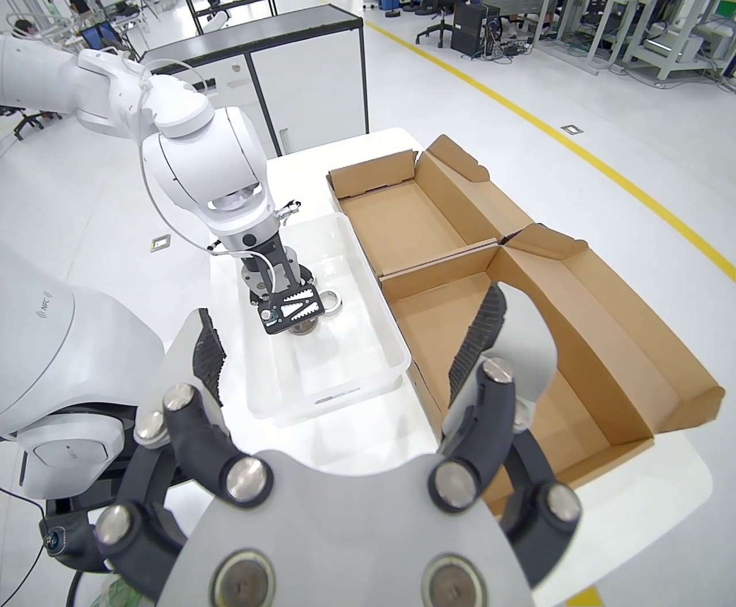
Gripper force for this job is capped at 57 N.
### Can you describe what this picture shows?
A gripper is held over a white table with a pale plastic bin and open cardboard boxes, while another robot arm reaches into the bin in a lab-like room.

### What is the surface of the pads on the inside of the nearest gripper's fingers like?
The black pads have a ridged, jagged surface.

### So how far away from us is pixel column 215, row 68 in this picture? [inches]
32.5

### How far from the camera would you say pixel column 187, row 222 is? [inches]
64.6

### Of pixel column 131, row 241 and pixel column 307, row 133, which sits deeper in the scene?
pixel column 131, row 241

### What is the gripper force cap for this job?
The gripper force is capped at 57 N.

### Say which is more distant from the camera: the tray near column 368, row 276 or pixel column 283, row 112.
pixel column 283, row 112

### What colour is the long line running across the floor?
Yellow

